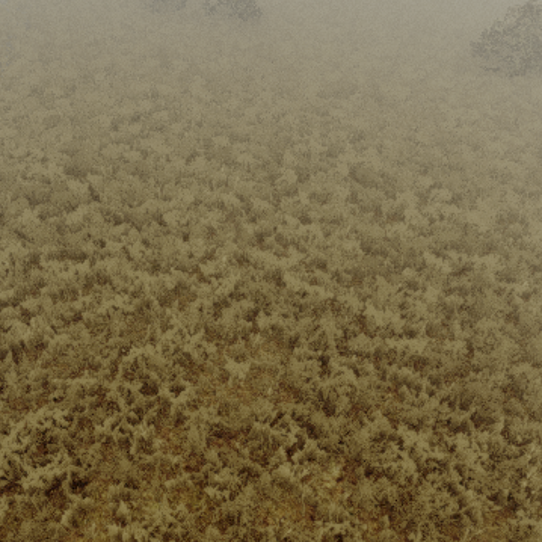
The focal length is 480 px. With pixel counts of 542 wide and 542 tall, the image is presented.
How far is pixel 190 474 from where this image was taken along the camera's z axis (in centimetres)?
655

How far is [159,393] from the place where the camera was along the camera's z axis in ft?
23.9

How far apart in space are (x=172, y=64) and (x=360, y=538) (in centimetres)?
1832

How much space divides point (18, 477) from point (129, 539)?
1.81m

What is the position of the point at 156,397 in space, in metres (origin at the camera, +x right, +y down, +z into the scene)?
(-1.80, 1.96, 7.36)

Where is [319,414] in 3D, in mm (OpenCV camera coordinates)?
(618, 1993, 7051)

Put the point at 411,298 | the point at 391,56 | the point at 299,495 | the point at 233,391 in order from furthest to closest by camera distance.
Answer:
the point at 391,56 > the point at 411,298 > the point at 233,391 > the point at 299,495

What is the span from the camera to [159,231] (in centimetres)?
1025

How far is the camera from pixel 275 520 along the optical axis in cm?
641

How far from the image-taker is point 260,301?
904 centimetres

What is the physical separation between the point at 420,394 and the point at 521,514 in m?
1.79

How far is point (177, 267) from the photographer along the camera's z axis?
9.74 metres

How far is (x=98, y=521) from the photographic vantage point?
6.02 m

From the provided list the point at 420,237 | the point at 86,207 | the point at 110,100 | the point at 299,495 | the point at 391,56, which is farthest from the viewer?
the point at 391,56

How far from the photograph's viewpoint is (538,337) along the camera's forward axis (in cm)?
912

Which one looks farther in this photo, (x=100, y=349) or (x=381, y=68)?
(x=381, y=68)

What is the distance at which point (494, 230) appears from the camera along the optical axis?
1232 centimetres

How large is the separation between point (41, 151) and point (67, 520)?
953 centimetres

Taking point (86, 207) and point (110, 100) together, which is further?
point (110, 100)

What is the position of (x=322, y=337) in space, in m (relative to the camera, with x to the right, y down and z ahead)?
(0.81, 1.12, 8.61)

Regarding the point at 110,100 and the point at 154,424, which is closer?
the point at 154,424

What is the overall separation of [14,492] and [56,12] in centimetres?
2477

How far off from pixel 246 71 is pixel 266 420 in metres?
15.9
